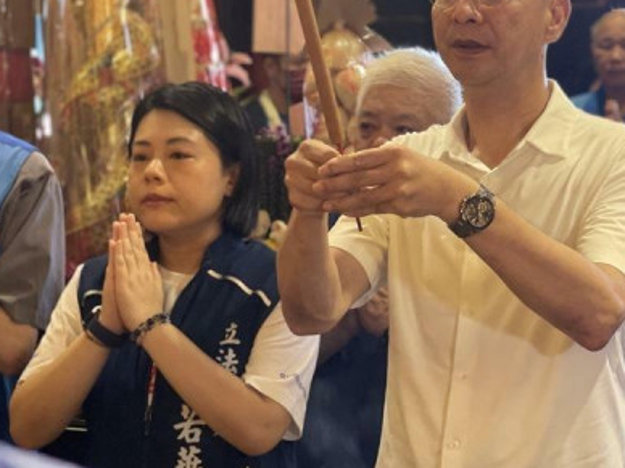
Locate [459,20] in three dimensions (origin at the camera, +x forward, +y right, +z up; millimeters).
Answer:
(2114, 206, 300)

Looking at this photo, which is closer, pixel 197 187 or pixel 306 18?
pixel 306 18

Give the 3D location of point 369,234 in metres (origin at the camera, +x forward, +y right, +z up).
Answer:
(2.25, 0.08, 0.00)

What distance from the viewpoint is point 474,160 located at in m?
2.18

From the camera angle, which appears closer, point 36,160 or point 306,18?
point 306,18

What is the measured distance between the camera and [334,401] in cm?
283

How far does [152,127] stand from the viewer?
8.39 ft

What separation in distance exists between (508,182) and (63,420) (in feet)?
2.70

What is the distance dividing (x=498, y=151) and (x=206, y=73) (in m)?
1.90

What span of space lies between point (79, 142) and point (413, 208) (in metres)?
2.18

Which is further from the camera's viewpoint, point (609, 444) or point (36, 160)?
point (36, 160)

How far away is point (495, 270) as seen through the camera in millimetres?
1926

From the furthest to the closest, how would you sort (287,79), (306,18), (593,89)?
(593,89) → (287,79) → (306,18)

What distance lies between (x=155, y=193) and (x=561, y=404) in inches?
31.5

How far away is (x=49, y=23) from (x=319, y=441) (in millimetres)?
1600

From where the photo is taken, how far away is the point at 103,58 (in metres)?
3.90

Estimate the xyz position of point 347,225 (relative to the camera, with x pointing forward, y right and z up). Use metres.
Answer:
(2.28, 0.05, 0.01)

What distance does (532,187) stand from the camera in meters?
2.13

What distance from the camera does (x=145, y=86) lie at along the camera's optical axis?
3900 millimetres

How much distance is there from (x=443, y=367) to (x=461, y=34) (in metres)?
0.47

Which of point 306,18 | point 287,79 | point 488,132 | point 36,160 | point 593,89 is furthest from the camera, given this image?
point 593,89

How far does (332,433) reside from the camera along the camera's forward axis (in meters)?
2.85

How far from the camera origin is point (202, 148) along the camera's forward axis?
2.54 meters
